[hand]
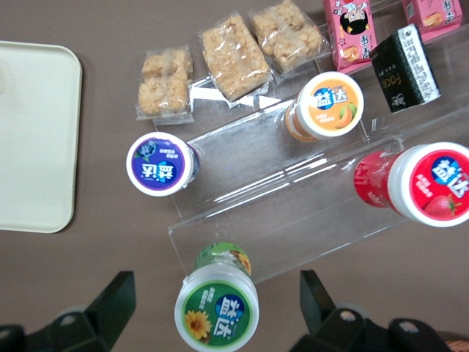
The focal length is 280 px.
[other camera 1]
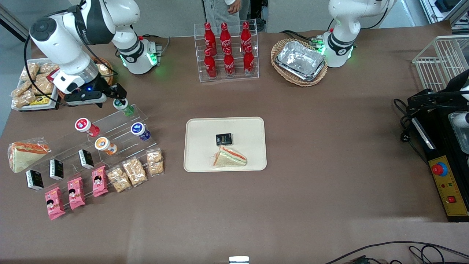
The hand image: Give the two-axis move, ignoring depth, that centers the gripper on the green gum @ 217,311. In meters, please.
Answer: Left 0.003 m and down 0.035 m
